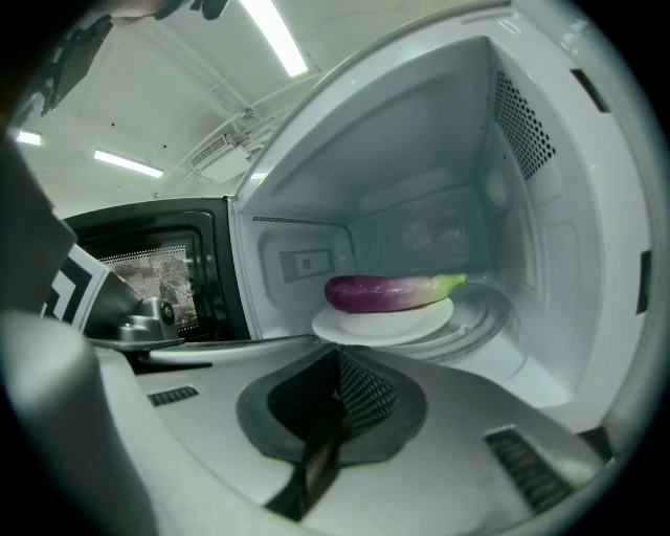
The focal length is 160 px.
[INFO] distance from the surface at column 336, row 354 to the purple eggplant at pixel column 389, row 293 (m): 0.085
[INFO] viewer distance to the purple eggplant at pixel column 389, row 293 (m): 0.154
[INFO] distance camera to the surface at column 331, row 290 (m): 0.197
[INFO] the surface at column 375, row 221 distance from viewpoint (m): 0.331
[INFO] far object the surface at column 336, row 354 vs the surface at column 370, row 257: surface at column 370, row 257
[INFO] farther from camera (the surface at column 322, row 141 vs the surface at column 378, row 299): surface at column 378, row 299
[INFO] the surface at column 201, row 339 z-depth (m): 0.156
